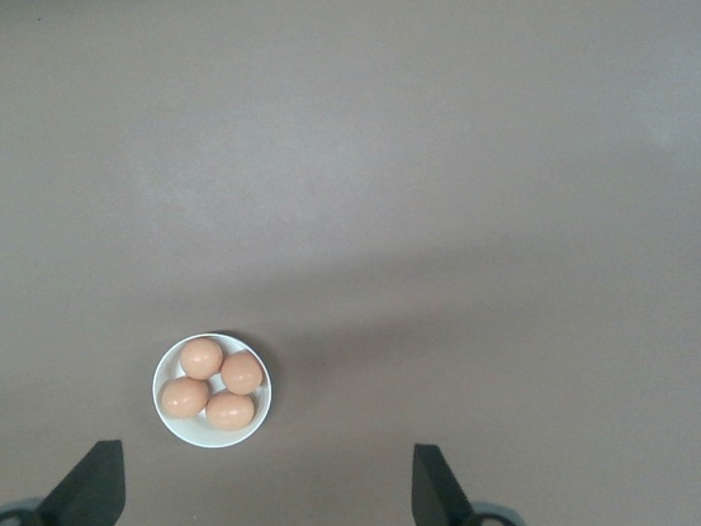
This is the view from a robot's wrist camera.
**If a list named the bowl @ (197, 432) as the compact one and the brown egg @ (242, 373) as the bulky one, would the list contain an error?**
yes

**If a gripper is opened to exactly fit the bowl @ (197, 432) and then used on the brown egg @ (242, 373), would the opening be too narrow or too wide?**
too wide

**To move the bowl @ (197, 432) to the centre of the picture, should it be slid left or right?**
right

